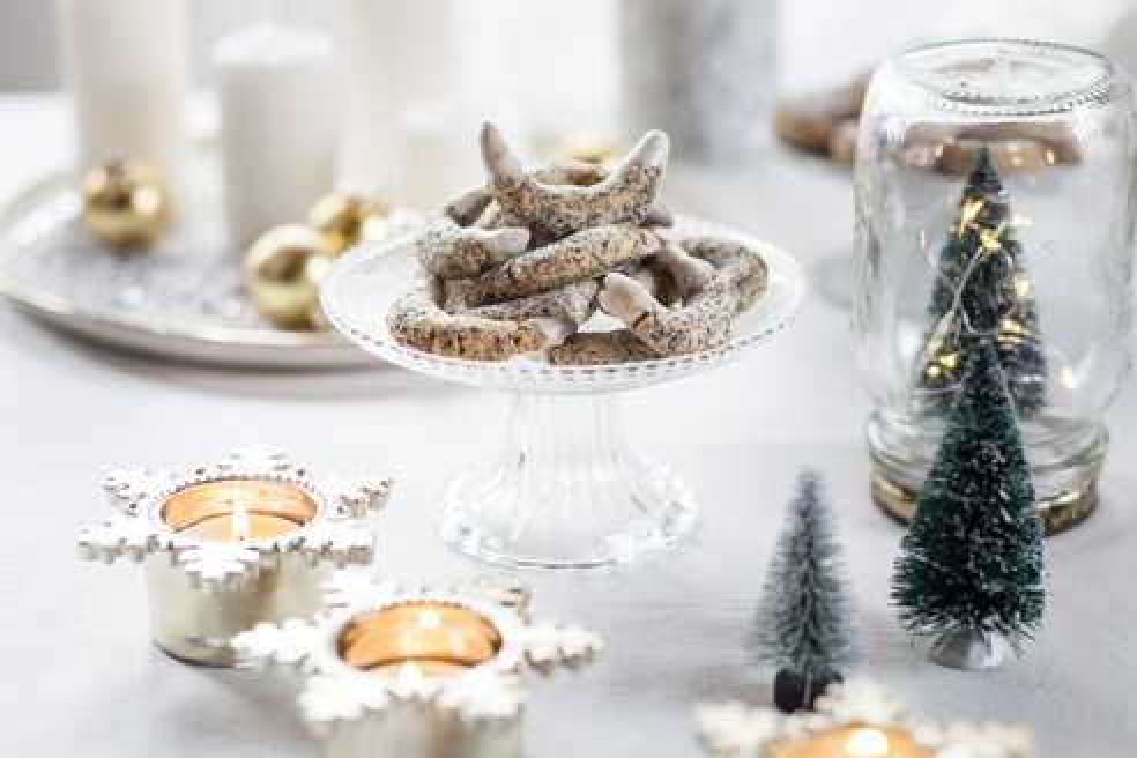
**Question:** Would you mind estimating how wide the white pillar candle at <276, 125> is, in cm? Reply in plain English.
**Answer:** The width of the white pillar candle at <276, 125> is 5.8 cm.

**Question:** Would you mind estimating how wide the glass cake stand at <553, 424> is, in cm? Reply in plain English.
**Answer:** The width of the glass cake stand at <553, 424> is 15.7 cm.

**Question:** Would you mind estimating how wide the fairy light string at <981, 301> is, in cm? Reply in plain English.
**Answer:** The width of the fairy light string at <981, 301> is 4.1 cm.

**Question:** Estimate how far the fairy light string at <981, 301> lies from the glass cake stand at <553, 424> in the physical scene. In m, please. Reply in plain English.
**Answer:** The straight-line distance between the glass cake stand at <553, 424> and the fairy light string at <981, 301> is 0.177 m.

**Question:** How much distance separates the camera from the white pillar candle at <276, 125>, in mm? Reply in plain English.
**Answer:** Looking through the camera, the white pillar candle at <276, 125> is about 1323 mm away.

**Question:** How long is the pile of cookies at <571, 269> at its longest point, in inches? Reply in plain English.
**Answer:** The real-world length of the pile of cookies at <571, 269> comes to approximately 5.1 in.

